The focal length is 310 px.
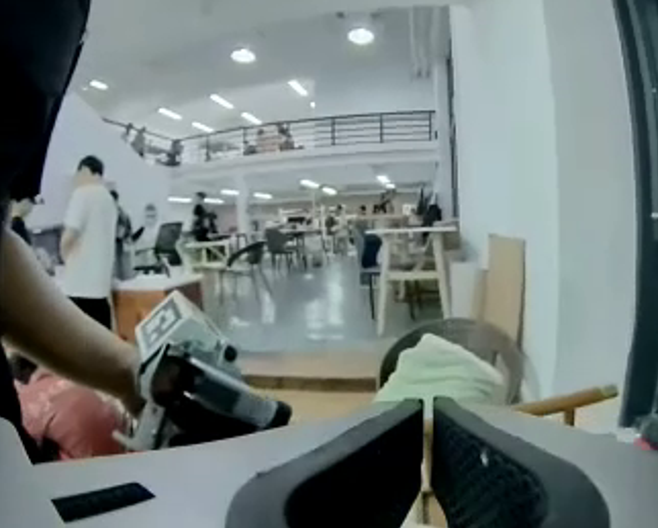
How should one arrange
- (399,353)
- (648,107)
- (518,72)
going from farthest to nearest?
1. (399,353)
2. (518,72)
3. (648,107)

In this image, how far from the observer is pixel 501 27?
0.960 m

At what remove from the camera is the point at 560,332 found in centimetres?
66.7

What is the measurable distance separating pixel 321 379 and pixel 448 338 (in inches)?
37.61

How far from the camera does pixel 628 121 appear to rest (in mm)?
522

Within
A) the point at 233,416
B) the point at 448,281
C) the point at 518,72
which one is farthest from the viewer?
the point at 448,281

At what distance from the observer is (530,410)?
369 mm

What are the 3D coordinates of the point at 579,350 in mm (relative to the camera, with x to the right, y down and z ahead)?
(675, 258, 654)

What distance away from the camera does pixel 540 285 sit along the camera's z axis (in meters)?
0.802

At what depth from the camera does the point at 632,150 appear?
1.738 ft

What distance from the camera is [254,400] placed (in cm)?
25.0

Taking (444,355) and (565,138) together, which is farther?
(444,355)

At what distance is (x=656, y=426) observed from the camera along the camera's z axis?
513 millimetres

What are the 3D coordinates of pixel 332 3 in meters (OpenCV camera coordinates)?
(-0.094, -1.828, 1.825)

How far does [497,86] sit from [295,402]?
201.8 centimetres

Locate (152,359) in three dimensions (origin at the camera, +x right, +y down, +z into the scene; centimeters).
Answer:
(-16.7, 8.7, 28.2)

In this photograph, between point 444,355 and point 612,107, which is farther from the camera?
point 444,355

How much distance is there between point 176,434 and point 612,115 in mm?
1068

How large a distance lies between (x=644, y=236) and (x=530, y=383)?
25.34 inches

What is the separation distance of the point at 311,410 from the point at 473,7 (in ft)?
8.802

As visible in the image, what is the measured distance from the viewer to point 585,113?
565 millimetres

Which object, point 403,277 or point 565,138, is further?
point 403,277

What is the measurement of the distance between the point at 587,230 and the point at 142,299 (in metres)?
2.569
